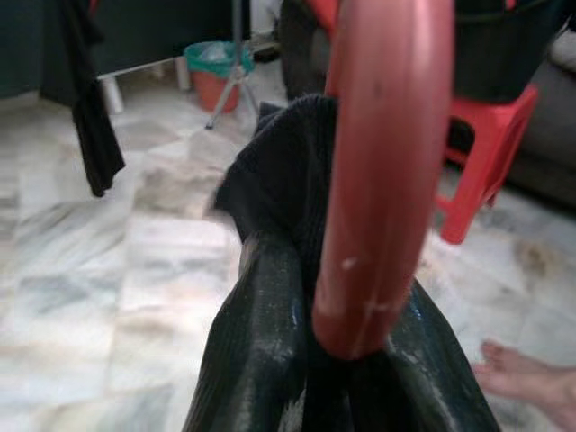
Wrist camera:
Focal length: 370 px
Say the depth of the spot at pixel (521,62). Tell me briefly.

Somewhere near 85.3 cm.

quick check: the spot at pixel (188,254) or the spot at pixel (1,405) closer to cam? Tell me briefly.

The spot at pixel (1,405) is closest.

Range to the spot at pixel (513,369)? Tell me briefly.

About 78.6 cm from the camera.

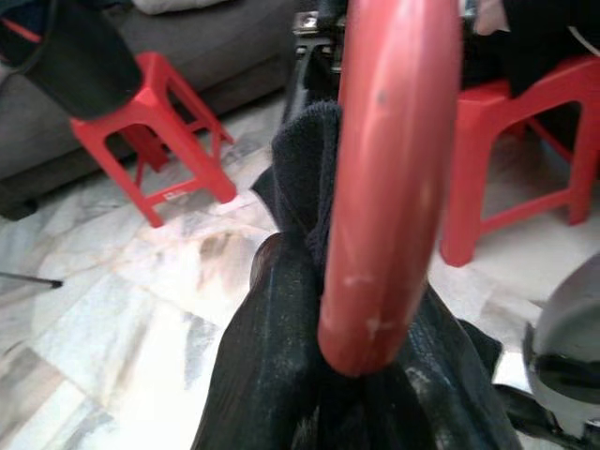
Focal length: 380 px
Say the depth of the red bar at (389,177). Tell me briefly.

Somewhere near 5.3 cm.

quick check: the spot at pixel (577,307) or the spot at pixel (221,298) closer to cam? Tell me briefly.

The spot at pixel (577,307) is closest.

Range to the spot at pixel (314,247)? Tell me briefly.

About 8.0 cm from the camera.

